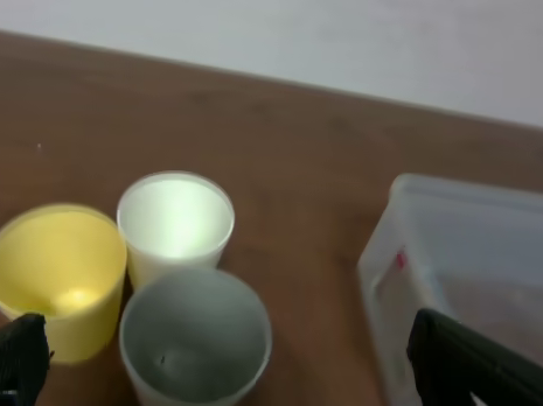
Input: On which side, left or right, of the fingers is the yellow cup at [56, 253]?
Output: Easy: left.
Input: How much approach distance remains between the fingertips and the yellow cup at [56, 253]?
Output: Roughly 14.1 centimetres.
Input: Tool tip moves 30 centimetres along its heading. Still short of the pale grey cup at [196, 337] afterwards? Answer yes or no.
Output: No.
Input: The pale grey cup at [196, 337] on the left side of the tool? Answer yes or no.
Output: Yes.
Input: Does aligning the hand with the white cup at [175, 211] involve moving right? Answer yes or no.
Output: No.
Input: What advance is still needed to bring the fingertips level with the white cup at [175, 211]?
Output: Approx. 18.4 centimetres.
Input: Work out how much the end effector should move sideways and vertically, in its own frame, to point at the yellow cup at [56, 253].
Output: The gripper should go 11.0 centimetres left and 7.4 centimetres down.
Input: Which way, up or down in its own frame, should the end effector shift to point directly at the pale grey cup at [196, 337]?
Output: Move the gripper down.
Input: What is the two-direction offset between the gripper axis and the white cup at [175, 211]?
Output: The sideways and vertical offset from the gripper's axis to the white cup at [175, 211] is 3.4 centimetres left and 6.5 centimetres down.
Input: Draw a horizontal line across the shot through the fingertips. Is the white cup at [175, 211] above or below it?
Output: The white cup at [175, 211] appears above the fingertips in the shot.
